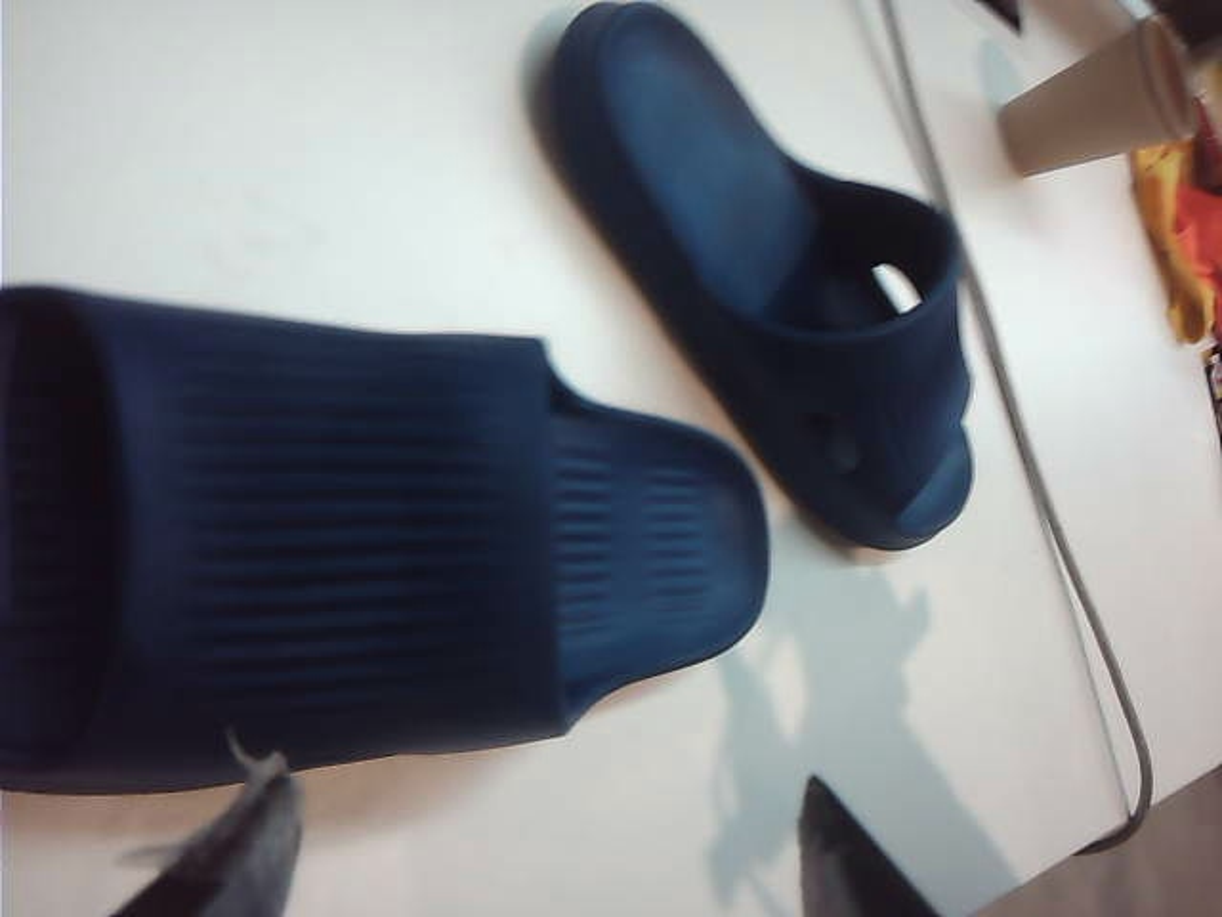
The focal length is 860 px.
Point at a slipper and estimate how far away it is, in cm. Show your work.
Pixel: (337, 545)
Edge pixels: (383, 335), (383, 753)
Apparent size = 753 - 335 = 418 px
Real size ≈ 9.3 cm
Distance = focal length · real size / apparent size = 860 · 9.3 / 418 = 19.1 cm
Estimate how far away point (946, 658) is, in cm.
45.0
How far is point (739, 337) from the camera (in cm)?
33.1
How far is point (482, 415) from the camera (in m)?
0.194
